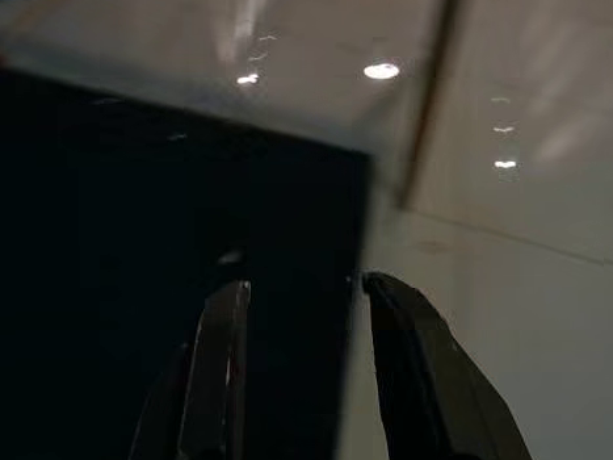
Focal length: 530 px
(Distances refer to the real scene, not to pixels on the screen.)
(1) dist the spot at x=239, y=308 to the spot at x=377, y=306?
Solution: approximately 1.0 inches
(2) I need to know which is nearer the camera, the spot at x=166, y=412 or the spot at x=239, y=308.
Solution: the spot at x=166, y=412
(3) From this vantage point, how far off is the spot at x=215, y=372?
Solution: approximately 3.1 inches
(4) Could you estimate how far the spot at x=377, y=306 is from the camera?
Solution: approximately 4.0 inches
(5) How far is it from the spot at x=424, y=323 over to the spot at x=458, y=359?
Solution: approximately 0.3 inches
